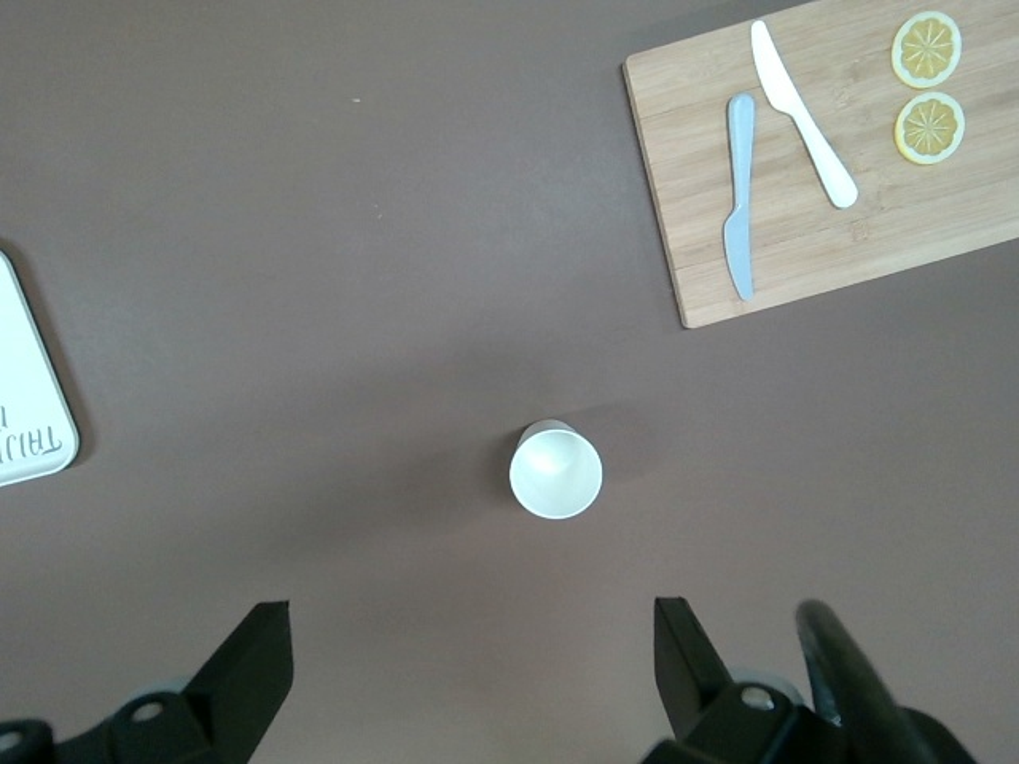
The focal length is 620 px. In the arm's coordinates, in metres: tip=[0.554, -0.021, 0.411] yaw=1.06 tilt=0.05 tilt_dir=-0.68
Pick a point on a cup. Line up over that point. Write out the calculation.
Cup: pixel (553, 468)
Going straight down, the gripper lands at: (500, 374)
Error right in the picture ≈ 0.048 m
Error up in the picture ≈ -0.089 m
Picture right, in the arm's axes = (cos(yaw), sin(yaw)) = (cos(1.06), sin(1.06)) = (0.489, 0.872)
Picture up, in the arm's axes = (-sin(yaw), cos(yaw)) = (-0.872, 0.489)
Move = error right × picture right + error up × picture up = 0.048 × (0.489, 0.872) + (-0.089) × (-0.872, 0.489) = (0.101, -0.002) m
New position = tip + move = (0.554, -0.021) + (0.101, -0.002) = (0.655, -0.023) m
Distance to move = √(0.101² + (-0.002)²) = 0.101 m
Already lined up (within 0.02 m)? 0.101 ≥ 0.02, so no
